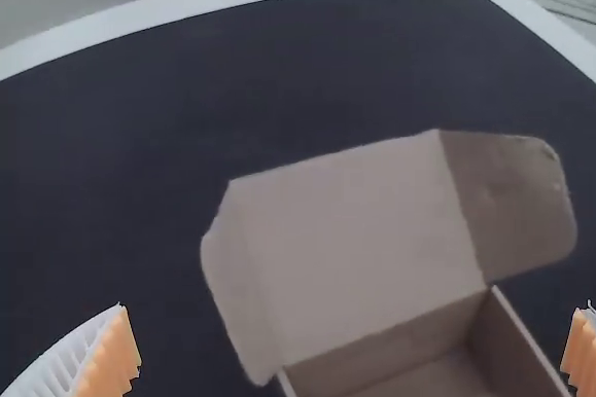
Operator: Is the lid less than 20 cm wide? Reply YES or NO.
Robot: YES
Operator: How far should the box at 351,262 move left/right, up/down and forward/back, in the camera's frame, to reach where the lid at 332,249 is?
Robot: Left 1.2 cm, then up 0.9 cm, then back 0.3 cm
